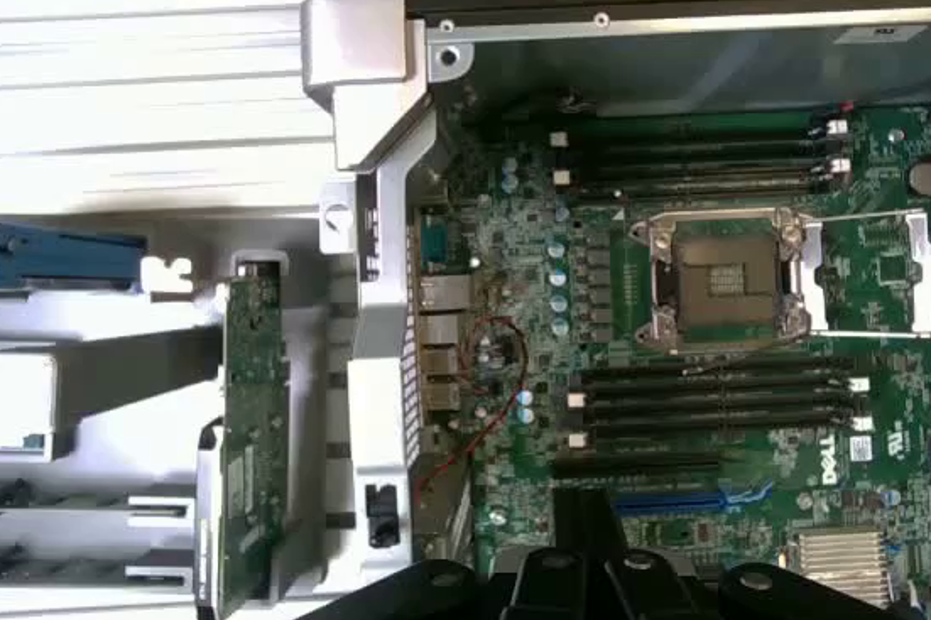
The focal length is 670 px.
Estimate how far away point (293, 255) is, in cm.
37.8
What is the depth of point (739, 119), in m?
0.366
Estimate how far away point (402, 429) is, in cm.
20.9
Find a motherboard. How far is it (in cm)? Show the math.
Position in the image: (681, 311)
Edges: (709, 115), (715, 576)
Size in the image = √((715 − 709)² + (576 − 115)²) = 461 px
Real size ≈ 25.0 cm
Depth = focal length × real size ÷ size in the image = 670 × 25.0 ÷ 461 = 36.3 cm
